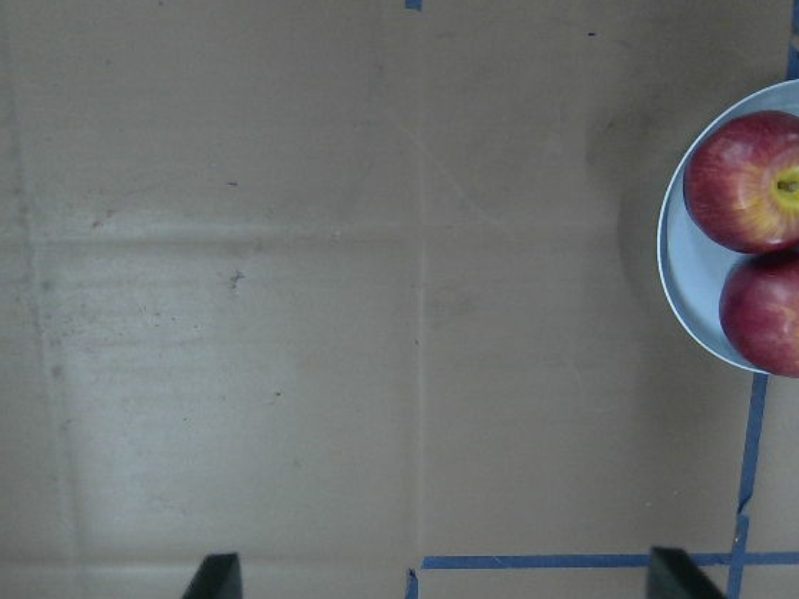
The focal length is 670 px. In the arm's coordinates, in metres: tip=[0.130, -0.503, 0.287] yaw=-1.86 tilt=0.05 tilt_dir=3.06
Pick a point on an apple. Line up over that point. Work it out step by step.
Apple: at (765, 184)
Where the gripper would land: (407, 349)
Offset right in the picture ≈ 0.191 m
Offset up in the picture ≈ 0.101 m
Picture right, in the arm's axes = (cos(yaw), sin(yaw)) = (cos(-1.86), sin(-1.86)) = (-0.285, -0.958)
Picture up, in the arm's axes = (-sin(yaw), cos(yaw)) = (0.958, -0.285)
Move = offset right · picture right + offset up · picture up = 0.191 · (-0.285, -0.958) + 0.101 · (0.958, -0.285) = (0.042, -0.212) m
Goal = tip + move = (0.130, -0.503) + (0.042, -0.212) = (0.172, -0.715) m
Distance to move = √(0.042² + (-0.212)²) = 0.216 m
Already lined up (within 0.02 m)? 0.216 ≥ 0.02, so no
